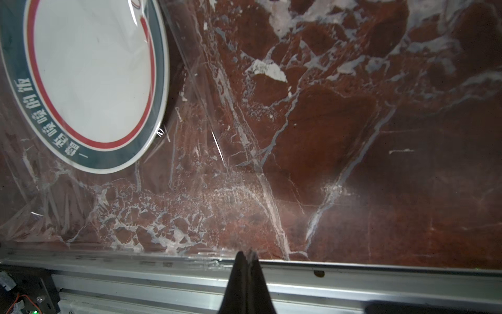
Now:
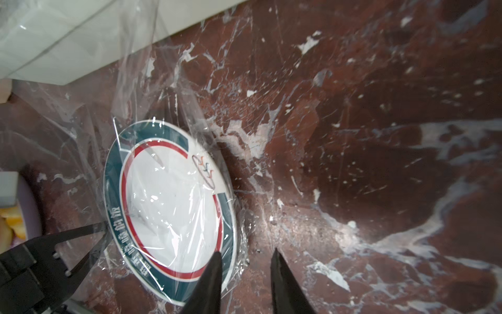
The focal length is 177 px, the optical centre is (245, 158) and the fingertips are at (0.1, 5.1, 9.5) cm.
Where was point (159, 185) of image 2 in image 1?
[75, 25]
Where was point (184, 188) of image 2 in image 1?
[108, 21]
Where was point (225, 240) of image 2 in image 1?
[158, 65]
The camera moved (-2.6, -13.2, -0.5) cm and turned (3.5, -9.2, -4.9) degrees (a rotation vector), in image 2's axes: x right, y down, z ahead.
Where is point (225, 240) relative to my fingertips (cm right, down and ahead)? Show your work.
Same point in image 1: (158, 65)
Lens distortion: small
Corrected for the turn = (158, 65) rotated by (-3.5, 9.2, 4.9) degrees = (200, 78)
Parallax in y = 78 - 240 = -162 px
Pixels from centre = 78 - 158 = -80 px
Depth = (focal length × move down - pixels from centre × move ahead) / parallax = (177 × (-13.2) - (-80) × (-0.5)) / (-162) = (-2336.4 - 40) / (-162) = -2376.4 / (-162) = 14.7 cm
Right of the camera ≈ -1.6 cm
Down from the camera ≈ 6.4 cm
Offset = (right, down, depth) - fingertips = (-1.6, 6.4, 14.7) - (0.1, 5.1, 9.5) = (-1.7, 1.3, 5.2) cm
Is that point where the fingertips would close? no
